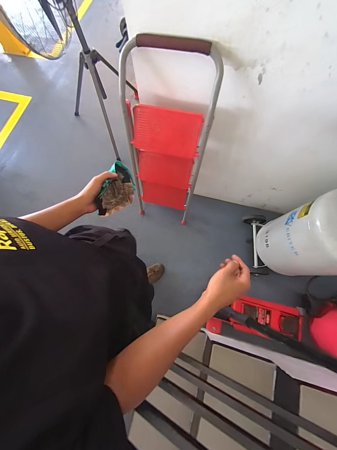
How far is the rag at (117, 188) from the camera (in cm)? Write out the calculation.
Opposite edges: (124, 165), (100, 216)
Real size ≈ 17.0 cm
Size in the image = sqrt((124 - 100)^2 + (216 - 165)^2) = 56 px
Focal length ≈ 200 px
Depth = focal length * real size / size in the image = 200 * 17.0 / 56 = 60.7 cm
